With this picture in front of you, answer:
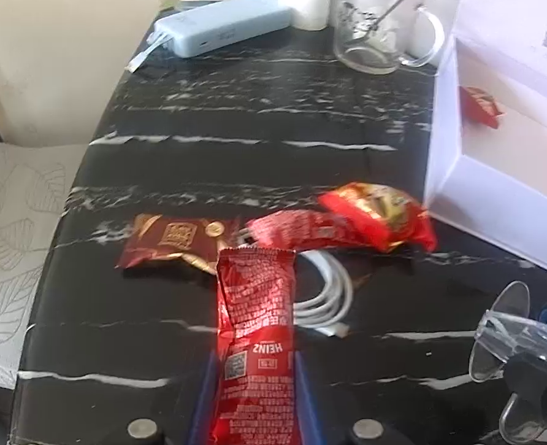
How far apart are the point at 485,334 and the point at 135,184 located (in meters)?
0.23

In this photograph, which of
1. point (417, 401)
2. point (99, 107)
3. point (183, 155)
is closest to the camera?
point (417, 401)

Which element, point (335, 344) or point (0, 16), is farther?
point (0, 16)

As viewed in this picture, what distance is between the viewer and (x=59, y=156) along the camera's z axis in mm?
657

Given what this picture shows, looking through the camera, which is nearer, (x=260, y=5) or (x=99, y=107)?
(x=260, y=5)

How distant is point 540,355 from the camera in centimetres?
10.7

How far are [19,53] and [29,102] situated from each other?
0.408 ft

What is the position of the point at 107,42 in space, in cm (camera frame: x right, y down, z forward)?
(-29.8, -33.9, 59.0)

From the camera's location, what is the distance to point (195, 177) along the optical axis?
0.855ft

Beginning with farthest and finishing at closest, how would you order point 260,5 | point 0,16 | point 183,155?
point 0,16 > point 260,5 > point 183,155

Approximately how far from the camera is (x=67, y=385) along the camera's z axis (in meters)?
0.17

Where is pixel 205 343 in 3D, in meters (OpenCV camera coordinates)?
(-0.036, 0.064, 0.191)

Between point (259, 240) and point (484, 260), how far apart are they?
161 mm

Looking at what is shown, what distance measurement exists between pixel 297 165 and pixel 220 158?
5.7 cm

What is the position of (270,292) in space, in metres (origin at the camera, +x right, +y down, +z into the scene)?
(-0.001, 0.024, 0.131)

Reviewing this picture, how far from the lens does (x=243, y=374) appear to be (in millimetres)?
115

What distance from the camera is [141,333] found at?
191mm

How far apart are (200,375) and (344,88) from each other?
317 millimetres

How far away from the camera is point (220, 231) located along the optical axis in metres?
0.22

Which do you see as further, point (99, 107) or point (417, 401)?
point (99, 107)

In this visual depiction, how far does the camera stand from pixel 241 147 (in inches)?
11.08

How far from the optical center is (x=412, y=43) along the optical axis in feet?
1.29

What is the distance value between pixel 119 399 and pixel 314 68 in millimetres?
339
